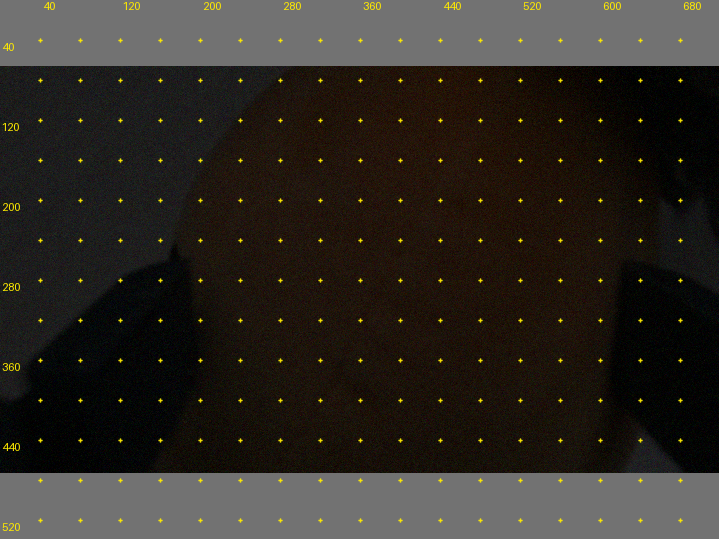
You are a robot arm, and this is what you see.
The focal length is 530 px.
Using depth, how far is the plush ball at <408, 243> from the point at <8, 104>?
Approx. 30.3 cm
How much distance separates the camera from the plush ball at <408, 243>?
Approx. 7.2 cm
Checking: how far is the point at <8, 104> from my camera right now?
Approx. 28.3 cm
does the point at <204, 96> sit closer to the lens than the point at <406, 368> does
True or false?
False
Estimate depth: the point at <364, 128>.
Approx. 7.7 cm
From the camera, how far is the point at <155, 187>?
Approx. 23.5 cm
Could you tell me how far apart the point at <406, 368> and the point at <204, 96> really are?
Approx. 26.3 cm
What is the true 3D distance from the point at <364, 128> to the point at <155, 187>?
Approx. 18.4 cm
